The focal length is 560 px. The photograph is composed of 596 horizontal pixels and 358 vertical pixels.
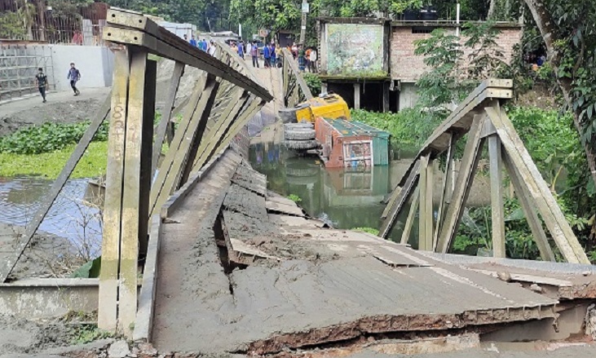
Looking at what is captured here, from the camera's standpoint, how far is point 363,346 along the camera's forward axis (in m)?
2.36

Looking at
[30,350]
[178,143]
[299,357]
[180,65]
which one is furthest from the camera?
[178,143]

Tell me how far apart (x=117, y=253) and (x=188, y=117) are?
301 cm

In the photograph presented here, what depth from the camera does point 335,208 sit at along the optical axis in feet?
46.1

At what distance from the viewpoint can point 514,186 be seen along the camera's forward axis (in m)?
4.28

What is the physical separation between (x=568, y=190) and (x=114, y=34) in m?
7.02

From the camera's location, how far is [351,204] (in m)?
14.3

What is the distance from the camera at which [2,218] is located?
9850mm

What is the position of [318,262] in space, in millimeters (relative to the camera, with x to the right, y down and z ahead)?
(128, 527, 3537)

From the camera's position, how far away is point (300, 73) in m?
23.7

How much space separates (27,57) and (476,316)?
25.9 m

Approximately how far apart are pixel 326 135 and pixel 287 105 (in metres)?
8.66

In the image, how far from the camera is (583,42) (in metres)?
6.24

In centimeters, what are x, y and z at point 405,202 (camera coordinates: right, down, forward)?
(150, 33, 785)

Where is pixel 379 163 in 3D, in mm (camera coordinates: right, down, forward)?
(2469, -469, 17040)

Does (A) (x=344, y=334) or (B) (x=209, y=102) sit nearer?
(A) (x=344, y=334)

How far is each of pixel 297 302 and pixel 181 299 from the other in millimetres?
637

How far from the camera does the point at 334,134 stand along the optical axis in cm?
1695

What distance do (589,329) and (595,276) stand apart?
15.0 inches

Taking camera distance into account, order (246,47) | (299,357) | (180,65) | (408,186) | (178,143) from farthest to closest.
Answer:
(246,47)
(408,186)
(178,143)
(180,65)
(299,357)

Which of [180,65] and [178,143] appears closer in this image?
[180,65]

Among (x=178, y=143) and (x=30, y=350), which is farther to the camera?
(x=178, y=143)

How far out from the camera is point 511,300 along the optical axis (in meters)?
2.62
